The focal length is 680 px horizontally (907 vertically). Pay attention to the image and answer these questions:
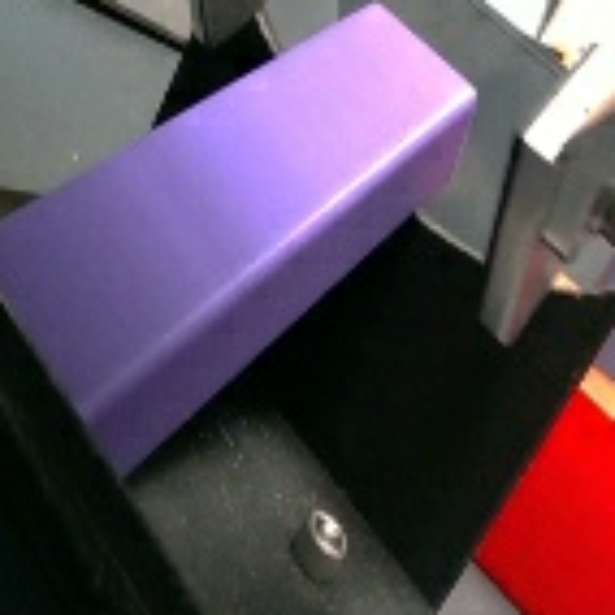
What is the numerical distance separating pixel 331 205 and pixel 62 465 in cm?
7.6

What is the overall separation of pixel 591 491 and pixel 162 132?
134 millimetres

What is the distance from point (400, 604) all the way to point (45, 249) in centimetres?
9.0

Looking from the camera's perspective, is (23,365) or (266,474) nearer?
(23,365)

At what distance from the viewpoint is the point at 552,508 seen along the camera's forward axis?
18.8 centimetres

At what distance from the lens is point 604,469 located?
182 mm

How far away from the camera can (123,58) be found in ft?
1.10

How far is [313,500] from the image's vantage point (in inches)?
6.00

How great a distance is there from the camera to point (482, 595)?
187 mm

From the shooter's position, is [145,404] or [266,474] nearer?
[145,404]

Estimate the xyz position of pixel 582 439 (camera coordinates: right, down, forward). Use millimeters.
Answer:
(75, 27, 183)

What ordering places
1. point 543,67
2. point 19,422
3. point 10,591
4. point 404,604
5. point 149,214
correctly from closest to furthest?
point 19,422 → point 10,591 → point 149,214 → point 404,604 → point 543,67

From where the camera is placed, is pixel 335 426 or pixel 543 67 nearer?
pixel 335 426

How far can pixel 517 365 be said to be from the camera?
14.2cm

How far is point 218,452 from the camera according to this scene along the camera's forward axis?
0.468 feet

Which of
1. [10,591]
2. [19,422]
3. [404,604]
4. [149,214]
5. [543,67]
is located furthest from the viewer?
[543,67]

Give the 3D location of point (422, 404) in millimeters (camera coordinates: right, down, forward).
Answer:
(26, 16, 152)

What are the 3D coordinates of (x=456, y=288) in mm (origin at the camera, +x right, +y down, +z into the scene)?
(33, -3, 148)

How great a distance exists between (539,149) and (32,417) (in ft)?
0.28

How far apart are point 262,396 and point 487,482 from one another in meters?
0.06

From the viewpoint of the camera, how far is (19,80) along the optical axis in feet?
0.77

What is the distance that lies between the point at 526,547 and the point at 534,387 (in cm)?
6.6

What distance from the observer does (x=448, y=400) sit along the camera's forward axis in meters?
0.15
